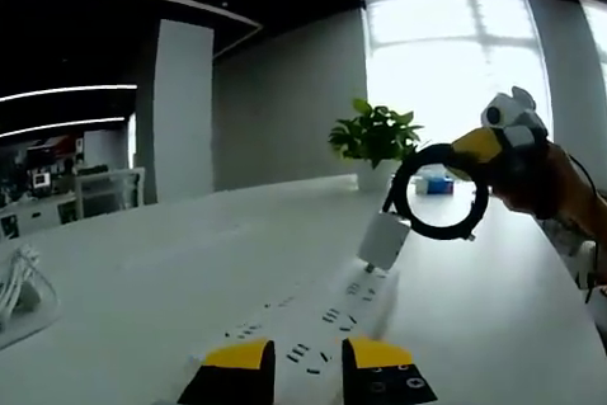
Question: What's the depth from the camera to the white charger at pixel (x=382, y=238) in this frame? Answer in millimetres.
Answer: Around 234 millimetres

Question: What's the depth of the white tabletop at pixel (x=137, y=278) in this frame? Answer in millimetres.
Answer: Around 296 millimetres

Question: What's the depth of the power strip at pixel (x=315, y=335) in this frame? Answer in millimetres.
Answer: Around 170 millimetres

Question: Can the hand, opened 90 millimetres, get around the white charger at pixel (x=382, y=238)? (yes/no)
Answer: Yes

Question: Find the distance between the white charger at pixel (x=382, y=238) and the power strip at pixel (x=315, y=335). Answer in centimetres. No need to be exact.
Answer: Around 11 centimetres

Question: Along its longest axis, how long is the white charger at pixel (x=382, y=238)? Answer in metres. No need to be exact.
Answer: Around 0.05 metres

